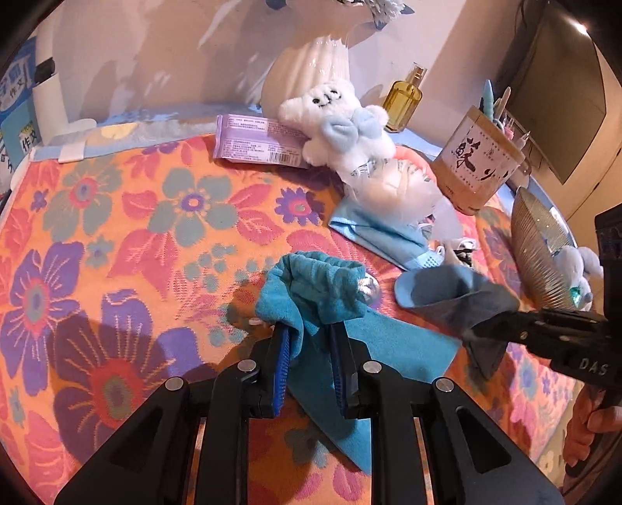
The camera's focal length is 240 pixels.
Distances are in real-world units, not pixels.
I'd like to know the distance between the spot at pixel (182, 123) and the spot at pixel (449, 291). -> 12.0 in or so.
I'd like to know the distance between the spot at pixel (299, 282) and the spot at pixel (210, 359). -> 2.4 in or so.
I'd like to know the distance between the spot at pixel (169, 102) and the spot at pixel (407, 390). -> 16.5 in or so.
